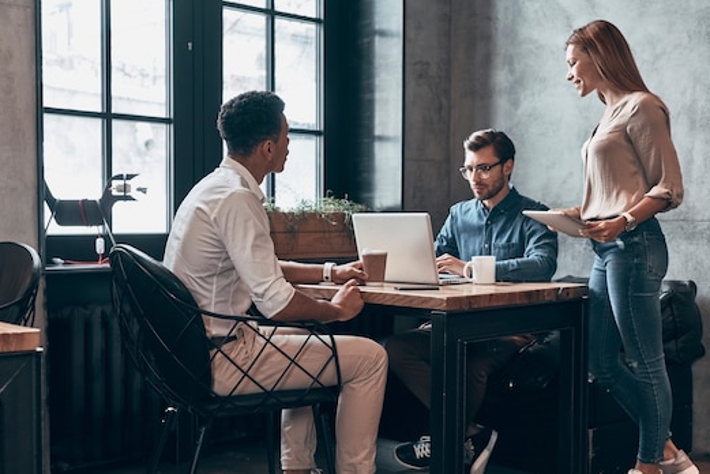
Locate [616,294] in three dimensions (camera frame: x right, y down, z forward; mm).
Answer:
(869, 192, 3157)

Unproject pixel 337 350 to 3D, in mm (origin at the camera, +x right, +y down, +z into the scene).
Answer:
(-51, 331, 2764)

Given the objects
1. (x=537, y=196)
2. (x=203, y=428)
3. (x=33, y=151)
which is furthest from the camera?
(x=537, y=196)

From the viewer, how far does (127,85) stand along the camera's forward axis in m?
3.91

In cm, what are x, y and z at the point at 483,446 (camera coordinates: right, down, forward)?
(48, 78, 356)

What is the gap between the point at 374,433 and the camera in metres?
2.87

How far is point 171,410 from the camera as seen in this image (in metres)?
2.84

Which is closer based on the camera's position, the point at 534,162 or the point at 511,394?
the point at 511,394

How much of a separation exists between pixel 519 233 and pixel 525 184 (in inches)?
37.7

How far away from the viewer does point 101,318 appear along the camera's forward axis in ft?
11.8

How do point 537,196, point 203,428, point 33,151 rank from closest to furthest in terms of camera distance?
1. point 203,428
2. point 33,151
3. point 537,196

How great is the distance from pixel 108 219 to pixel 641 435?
84.4 inches

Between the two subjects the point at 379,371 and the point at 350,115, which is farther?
the point at 350,115

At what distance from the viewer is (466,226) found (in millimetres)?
3728

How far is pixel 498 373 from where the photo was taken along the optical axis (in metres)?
3.44

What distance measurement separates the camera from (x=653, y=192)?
3059 mm

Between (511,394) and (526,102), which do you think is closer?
(511,394)

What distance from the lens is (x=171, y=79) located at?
4.04 meters

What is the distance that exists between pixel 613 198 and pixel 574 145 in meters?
1.13

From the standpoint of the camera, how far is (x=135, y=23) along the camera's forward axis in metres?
3.94

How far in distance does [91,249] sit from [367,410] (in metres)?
1.52

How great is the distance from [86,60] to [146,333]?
5.18 feet

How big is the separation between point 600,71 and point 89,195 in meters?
2.00
